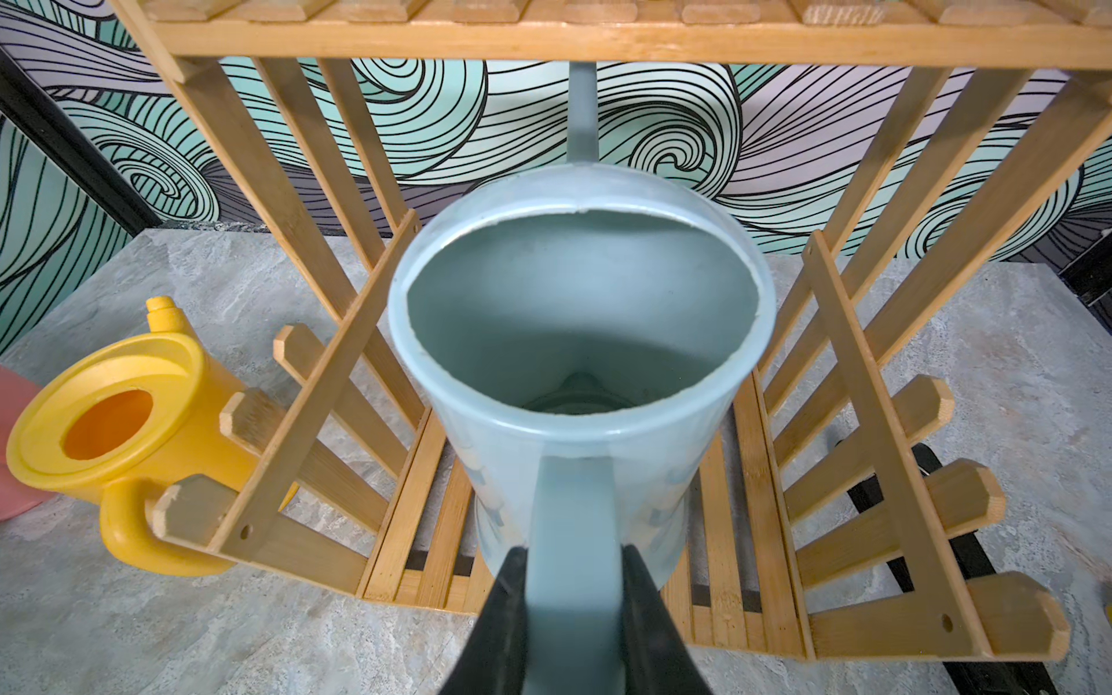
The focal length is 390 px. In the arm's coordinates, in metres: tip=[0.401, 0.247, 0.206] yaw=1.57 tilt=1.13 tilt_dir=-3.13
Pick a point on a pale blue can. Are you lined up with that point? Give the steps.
Pale blue can: at (578, 433)
Going straight down, the gripper lands at: (568, 565)
Error right in the image ≈ 0.003 m
Error up in the image ≈ 0.023 m
Image right, in the arm's axes = (cos(yaw), sin(yaw)) = (cos(1.57), sin(1.57)) = (0.001, 1.000)
Image up, in the arm's axes = (-sin(yaw), cos(yaw)) = (-1.000, 0.001)
Move = error right × image right + error up × image up = 0.003 × (0.001, 1.000) + 0.023 × (-1.000, 0.001) = (-0.023, 0.003) m
Goal = tip + move = (0.401, 0.247) + (-0.023, 0.003) = (0.378, 0.250) m
Distance to move = √((-0.023)² + 0.003²) = 0.023 m
Lined up (within 0.02 m)? 0.023 ≥ 0.02, so no
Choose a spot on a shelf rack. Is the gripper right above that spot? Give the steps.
Shelf rack: at (390, 559)
Going straight down, the gripper lands at: (568, 565)
Error right in the image ≈ -0.126 m
Error up in the image ≈ 0.036 m
Image right, in the arm's axes = (cos(yaw), sin(yaw)) = (cos(1.57), sin(1.57)) = (0.001, 1.000)
Image up, in the arm's axes = (-sin(yaw), cos(yaw)) = (-1.000, 0.001)
Move = error right × image right + error up × image up = -0.126 × (0.001, 1.000) + 0.036 × (-1.000, 0.001) = (-0.036, -0.126) m
Goal = tip + move = (0.401, 0.247) + (-0.036, -0.126) = (0.365, 0.121) m
Distance to move = √((-0.036)² + (-0.126)²) = 0.131 m
Lined up (within 0.02 m)? 0.131 ≥ 0.02, so no
